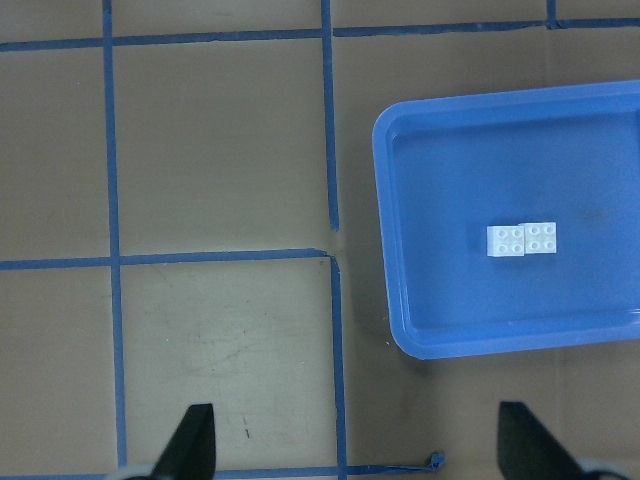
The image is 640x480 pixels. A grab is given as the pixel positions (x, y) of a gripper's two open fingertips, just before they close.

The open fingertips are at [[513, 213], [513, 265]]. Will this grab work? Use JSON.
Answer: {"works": true}

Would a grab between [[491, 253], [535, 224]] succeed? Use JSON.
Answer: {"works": false, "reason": "too_narrow"}

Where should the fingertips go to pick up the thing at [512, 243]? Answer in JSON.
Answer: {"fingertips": [[515, 214], [520, 263]]}

